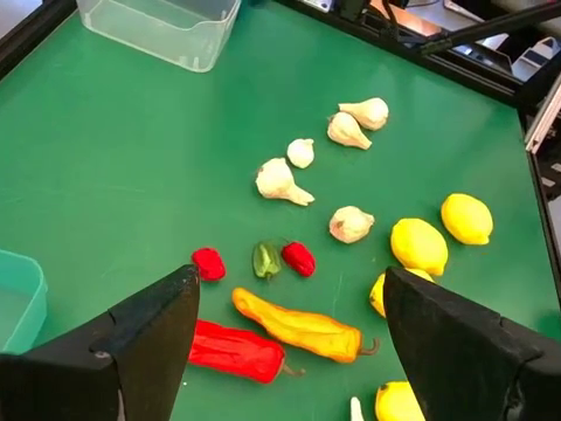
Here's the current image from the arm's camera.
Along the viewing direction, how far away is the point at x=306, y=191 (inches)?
approximately 17.8 in
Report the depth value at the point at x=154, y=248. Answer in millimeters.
approximately 355 mm
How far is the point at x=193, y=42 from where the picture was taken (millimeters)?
approximately 462 mm
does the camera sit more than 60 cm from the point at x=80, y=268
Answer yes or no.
no
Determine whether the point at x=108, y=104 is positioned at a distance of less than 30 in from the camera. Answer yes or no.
yes
